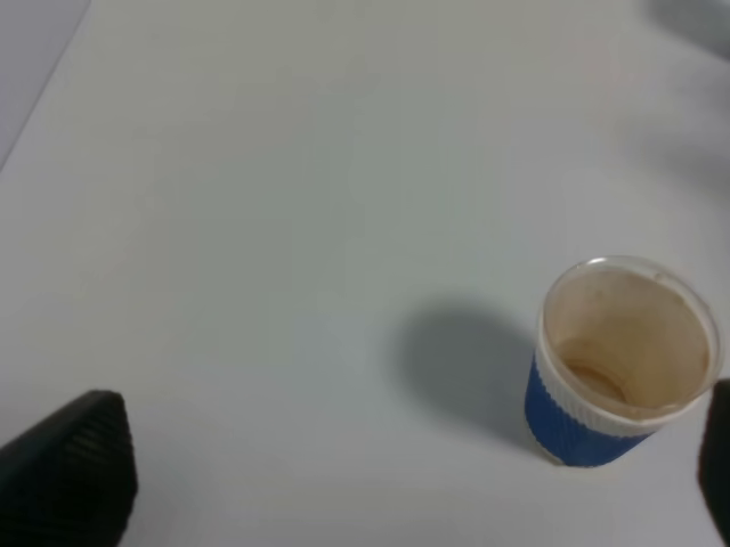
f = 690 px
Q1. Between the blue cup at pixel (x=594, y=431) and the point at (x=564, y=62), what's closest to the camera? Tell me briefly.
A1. That would be the blue cup at pixel (x=594, y=431).

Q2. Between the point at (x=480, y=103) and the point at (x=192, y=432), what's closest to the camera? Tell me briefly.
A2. That would be the point at (x=192, y=432).

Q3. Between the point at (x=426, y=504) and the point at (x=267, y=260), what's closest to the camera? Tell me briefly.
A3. That would be the point at (x=426, y=504).

